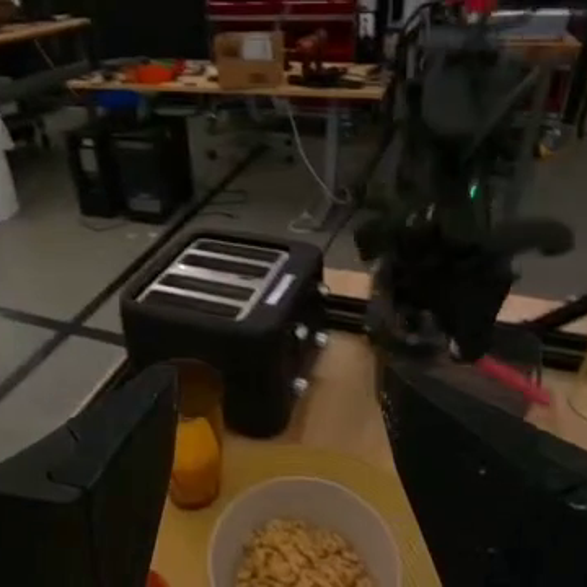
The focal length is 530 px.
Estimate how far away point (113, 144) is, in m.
3.197
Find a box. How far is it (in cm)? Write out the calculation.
Position in the image: (248, 51)
Opposite edges: (216, 61), (284, 58)
Size in pixels = √((284 - 216)² + (61 - 58)²) = 68 px
Actual size ≈ 37.3 cm
Distance = focal length · actual size / size in pixels = 530 · 37.3 / 68 = 290.7 cm
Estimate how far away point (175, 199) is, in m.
3.409
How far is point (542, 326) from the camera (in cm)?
75.0
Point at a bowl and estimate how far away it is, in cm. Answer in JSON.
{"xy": [313, 499], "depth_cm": 53.6}
